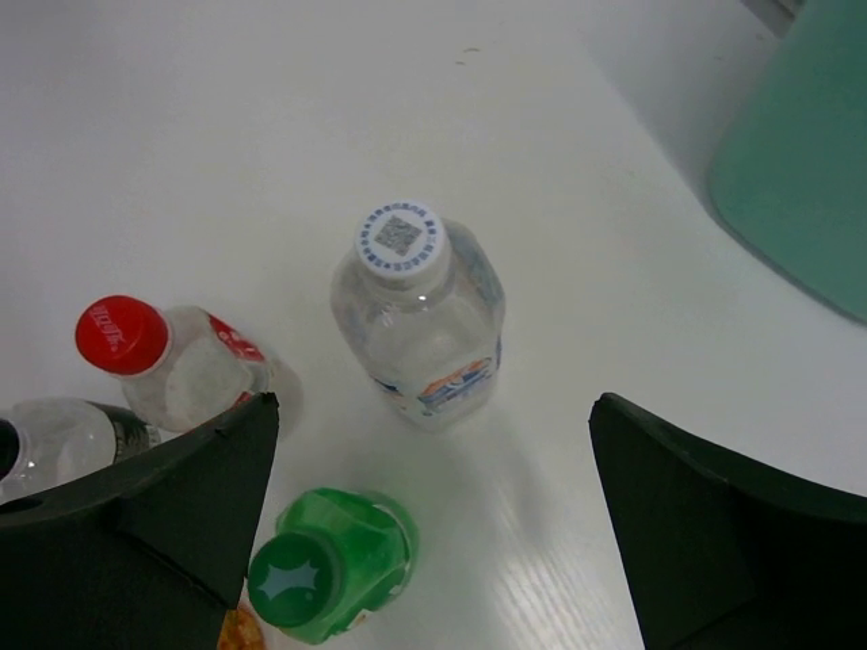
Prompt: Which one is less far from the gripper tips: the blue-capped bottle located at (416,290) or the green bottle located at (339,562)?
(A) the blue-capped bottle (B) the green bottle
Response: (A)

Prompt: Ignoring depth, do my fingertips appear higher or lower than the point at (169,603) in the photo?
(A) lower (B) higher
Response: (B)

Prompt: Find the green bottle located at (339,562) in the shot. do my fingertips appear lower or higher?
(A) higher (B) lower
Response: (A)

